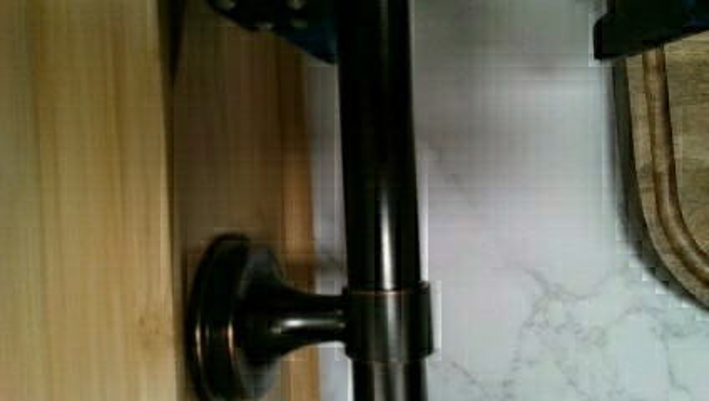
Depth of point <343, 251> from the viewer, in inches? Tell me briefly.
From the lens, point <343, 251> is about 9.2 inches away.

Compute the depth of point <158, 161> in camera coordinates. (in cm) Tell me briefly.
Point <158, 161> lies at roughly 10.8 centimetres from the camera.

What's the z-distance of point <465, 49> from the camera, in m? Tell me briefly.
From the lens, point <465, 49> is about 0.228 metres away.

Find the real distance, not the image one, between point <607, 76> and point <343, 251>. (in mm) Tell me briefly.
The direct distance between point <607, 76> and point <343, 251> works out to 136 millimetres.

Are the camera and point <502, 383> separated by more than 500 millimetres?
no

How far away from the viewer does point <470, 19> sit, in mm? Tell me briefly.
The z-distance from the camera to point <470, 19> is 228 millimetres.

